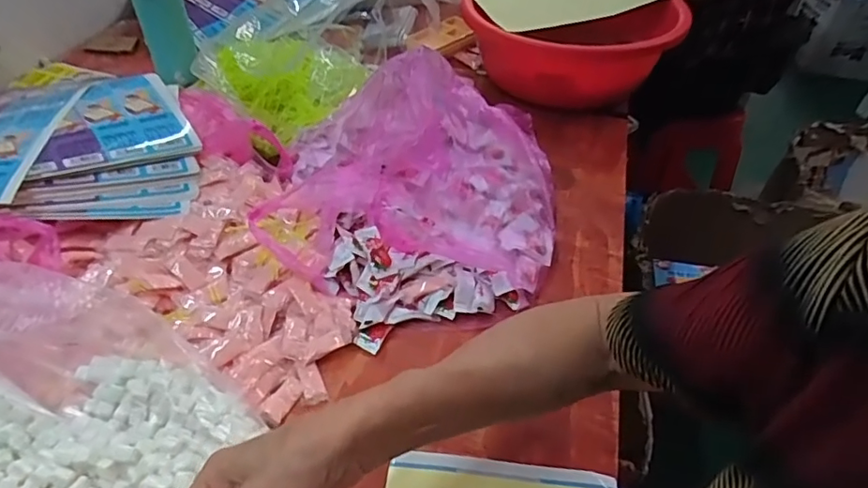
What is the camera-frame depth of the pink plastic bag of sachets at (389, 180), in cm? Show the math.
Edges: (301, 137), (534, 293)
Real size parallel to the image plane ≈ 31.4 cm
Apparent size = √((534 − 301)² + (293 − 137)²) = 280 px
Focal length ≈ 550 px
Depth = focal length × real size ÷ apparent size = 550 × 31.4 ÷ 280 = 61.7 cm
